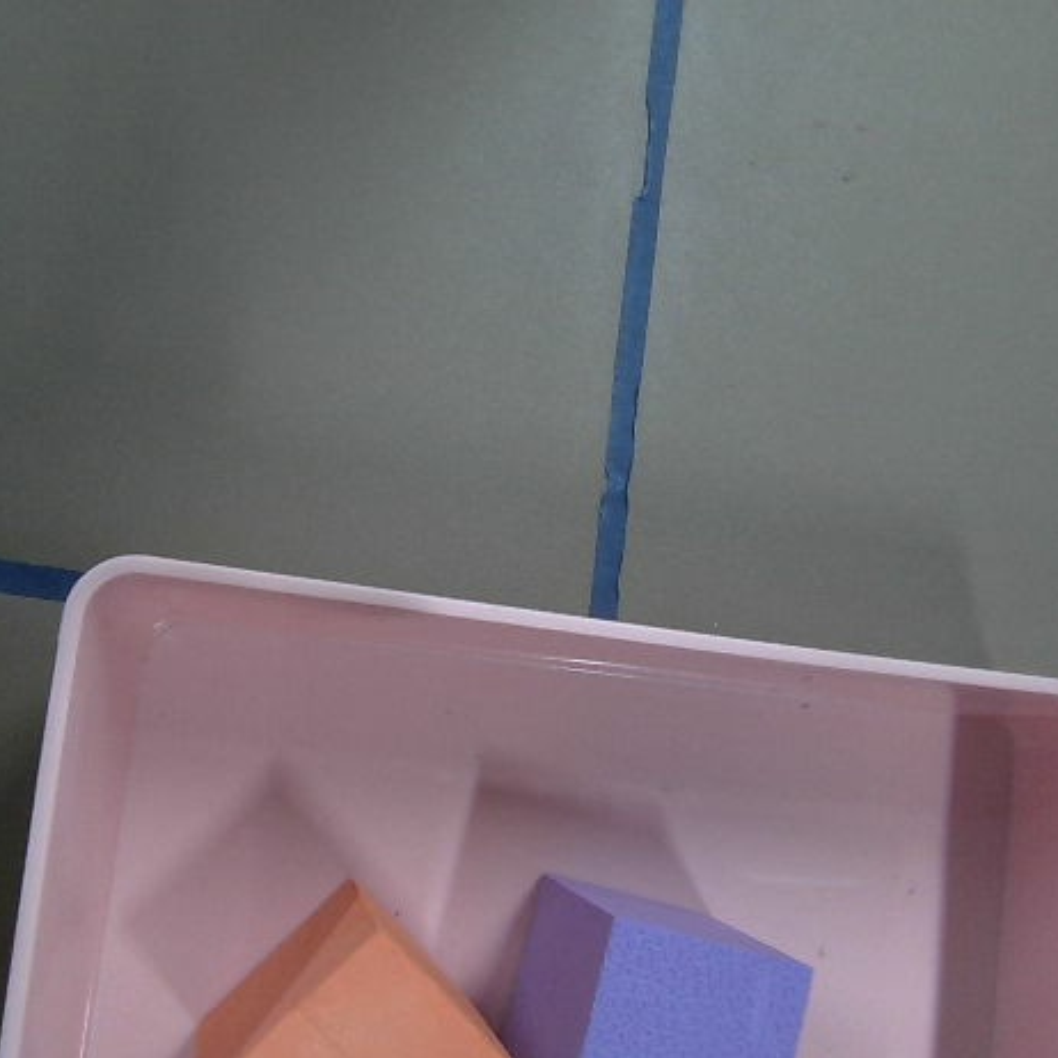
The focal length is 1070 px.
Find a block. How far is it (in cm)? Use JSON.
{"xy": [644, 1001], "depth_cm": 28.6}
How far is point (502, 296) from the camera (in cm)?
36.0
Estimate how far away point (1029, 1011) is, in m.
0.36
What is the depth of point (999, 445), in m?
0.39
